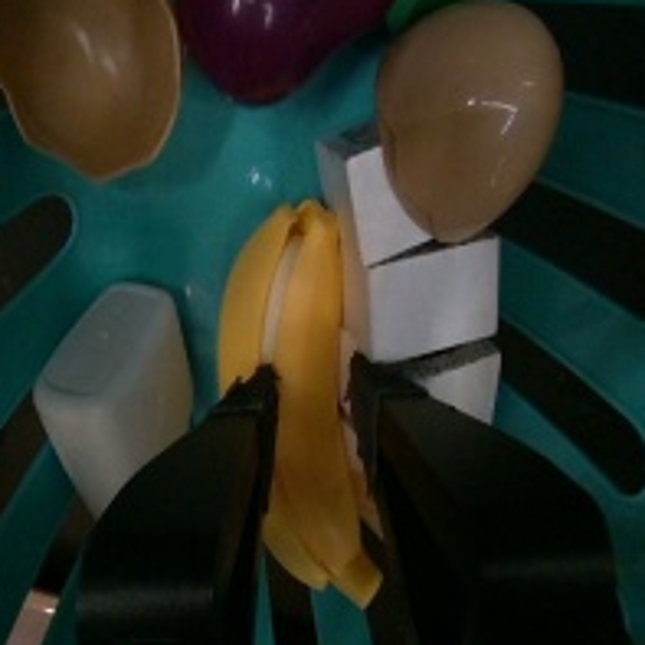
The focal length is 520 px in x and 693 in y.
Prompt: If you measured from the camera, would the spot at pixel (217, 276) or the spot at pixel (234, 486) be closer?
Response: The spot at pixel (234, 486)

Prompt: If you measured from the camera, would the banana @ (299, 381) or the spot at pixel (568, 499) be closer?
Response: The spot at pixel (568, 499)

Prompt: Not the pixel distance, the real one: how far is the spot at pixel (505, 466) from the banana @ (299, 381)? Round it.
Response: 3 inches

